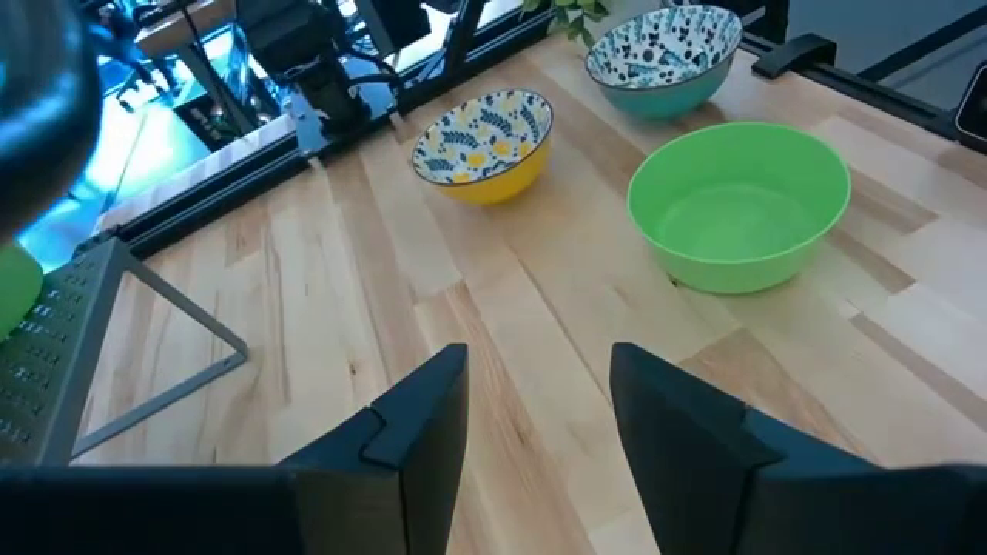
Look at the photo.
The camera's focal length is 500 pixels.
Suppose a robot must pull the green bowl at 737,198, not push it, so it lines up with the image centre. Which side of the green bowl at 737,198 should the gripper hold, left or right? left
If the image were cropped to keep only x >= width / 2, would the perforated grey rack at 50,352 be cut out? yes
